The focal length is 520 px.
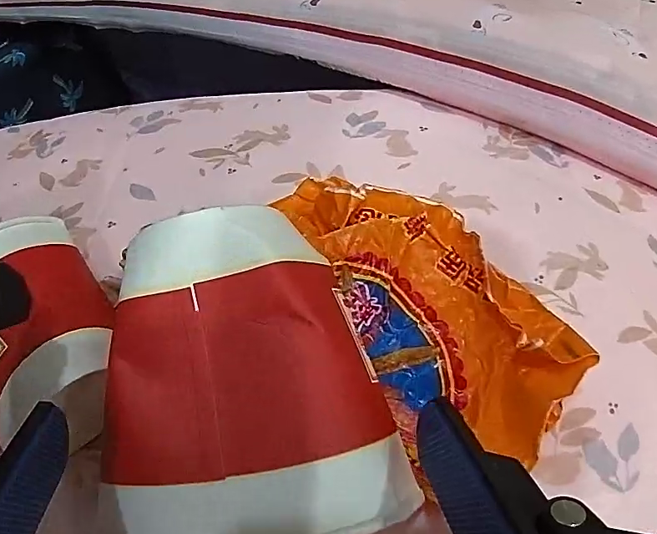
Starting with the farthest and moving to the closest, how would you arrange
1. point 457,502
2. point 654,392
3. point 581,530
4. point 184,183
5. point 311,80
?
point 311,80, point 184,183, point 654,392, point 457,502, point 581,530

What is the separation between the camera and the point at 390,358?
0.16 metres

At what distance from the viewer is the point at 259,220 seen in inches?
5.24

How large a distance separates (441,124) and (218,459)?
21.0 cm

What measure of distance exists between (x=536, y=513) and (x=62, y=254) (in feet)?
0.58

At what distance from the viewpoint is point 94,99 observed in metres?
0.62

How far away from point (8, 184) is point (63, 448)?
0.735 ft

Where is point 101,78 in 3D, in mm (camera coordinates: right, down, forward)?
(-294, -255, 610)

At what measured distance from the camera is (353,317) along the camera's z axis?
16.3cm

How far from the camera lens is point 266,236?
131 millimetres

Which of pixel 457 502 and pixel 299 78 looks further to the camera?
pixel 299 78

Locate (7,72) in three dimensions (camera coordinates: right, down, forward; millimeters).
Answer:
(-368, -235, 492)

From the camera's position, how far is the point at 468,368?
6.30 inches

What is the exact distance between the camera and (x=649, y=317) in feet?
0.57

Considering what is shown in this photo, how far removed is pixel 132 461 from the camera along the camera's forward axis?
4.54 inches

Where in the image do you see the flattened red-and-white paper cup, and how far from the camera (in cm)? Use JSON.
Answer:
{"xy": [249, 406], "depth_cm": 11.8}

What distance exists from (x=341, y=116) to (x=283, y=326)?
0.577ft

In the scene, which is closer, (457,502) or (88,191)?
(457,502)
